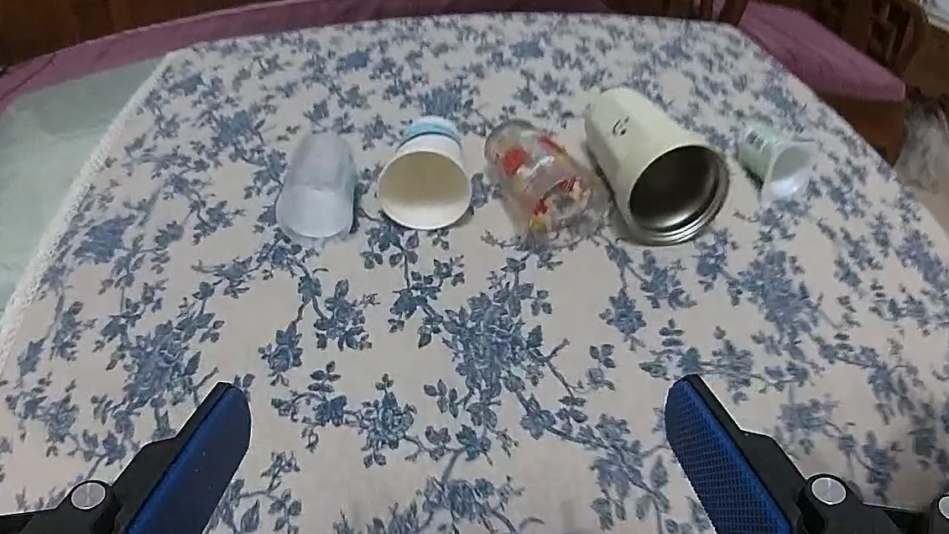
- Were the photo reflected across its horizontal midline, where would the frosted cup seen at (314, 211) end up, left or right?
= left
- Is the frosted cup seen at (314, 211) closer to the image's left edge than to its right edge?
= yes
